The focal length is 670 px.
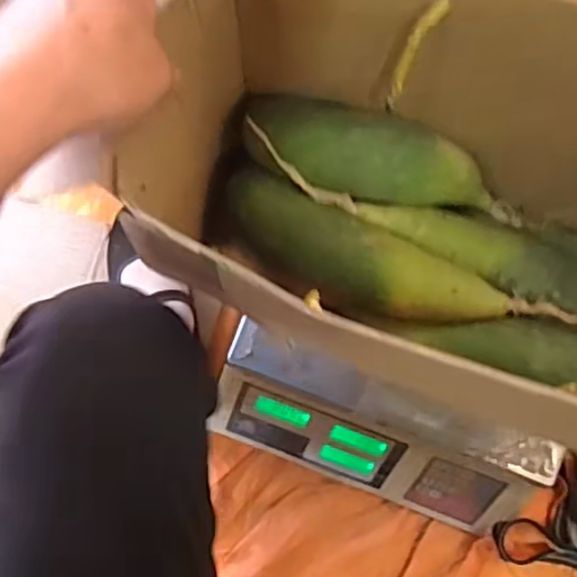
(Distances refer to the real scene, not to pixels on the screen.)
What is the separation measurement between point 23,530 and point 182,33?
0.276m

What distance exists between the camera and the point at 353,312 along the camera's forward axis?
1.660ft

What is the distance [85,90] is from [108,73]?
0.015 meters

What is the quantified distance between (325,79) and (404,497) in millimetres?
456

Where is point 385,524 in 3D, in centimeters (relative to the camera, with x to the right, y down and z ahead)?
(10.2, 26.1, 72.5)

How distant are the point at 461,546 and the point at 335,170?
466 mm

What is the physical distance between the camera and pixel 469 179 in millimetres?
502

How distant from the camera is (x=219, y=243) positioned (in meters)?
0.536

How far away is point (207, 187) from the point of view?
52.5 centimetres

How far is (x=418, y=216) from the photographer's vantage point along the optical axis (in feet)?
1.628

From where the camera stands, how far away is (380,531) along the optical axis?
2.377 feet

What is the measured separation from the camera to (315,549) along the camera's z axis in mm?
718

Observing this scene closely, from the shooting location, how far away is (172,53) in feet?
1.179

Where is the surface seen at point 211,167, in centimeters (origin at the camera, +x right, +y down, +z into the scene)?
(-6.2, -8.9, 51.8)

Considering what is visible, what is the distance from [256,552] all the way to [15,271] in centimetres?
42.9

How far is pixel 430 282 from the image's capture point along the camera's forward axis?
17.88 inches

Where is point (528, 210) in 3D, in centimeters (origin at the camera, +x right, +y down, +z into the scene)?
(17.5, -5.3, 54.5)
